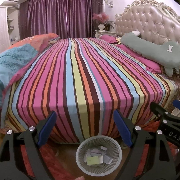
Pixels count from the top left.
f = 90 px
Operator: What distance separates the striped bed @ (79, 72) from the camera?
Robot: Estimated at 42.9 centimeters.
Operator: I'd like to know which is nearer the camera: the green bone-shaped pillow @ (152, 48) or the yellow-green note @ (92, 160).
Robot: That would be the yellow-green note.
Operator: please estimate depth for pixel (103, 38)
Robot: 132.9 centimeters or so.
Operator: Which one's nearer, pixel (39, 59) or pixel (139, 30)?
Robot: The closer one is pixel (39, 59).
Operator: Relative to the camera, is pixel (133, 54) nearer than pixel (152, 118)?
Robot: No
Operator: What's the as-the-crow-flies distance from pixel (139, 30) to the striped bed @ (79, 72)?
Robot: I'd say 118.3 centimeters.
Operator: I'd like the distance from the camera to pixel (83, 107).
Robot: Looks like 29.7 centimeters.
Operator: Give me the range from the camera to pixel (26, 85).
Robot: It's roughly 33.3 centimeters from the lens.
